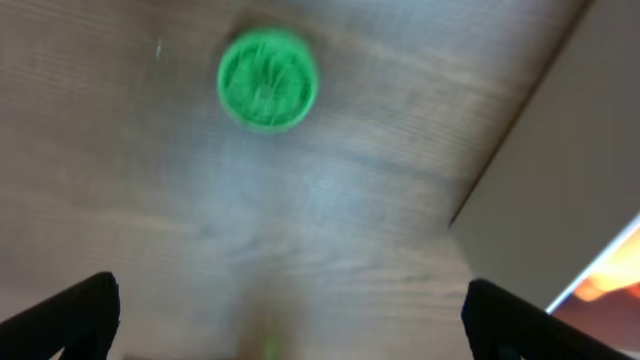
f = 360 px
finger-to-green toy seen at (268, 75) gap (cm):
11.2
